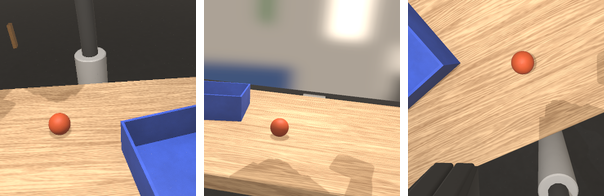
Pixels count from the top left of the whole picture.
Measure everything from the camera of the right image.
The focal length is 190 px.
What's the camera's distance to the ball at (522, 62)?
Answer:
about 326 millimetres
Not the pixel distance, the real one: how far is the ball at (522, 62) from point (486, 39)?
Answer:
about 93 millimetres
At what distance from the camera does point (486, 39) appear?
Answer:
about 370 millimetres
How far apart, point to point, are point (409, 109) and point (475, 50)?
Answer:
about 194 millimetres
Tell me if point (409, 109) is beyond 190 millimetres from the camera. Return a boolean.
Answer:
true
Give me the depth of point (505, 129).
Answer:
about 408 millimetres
please estimate depth for point (475, 50)
Answer:
about 378 millimetres
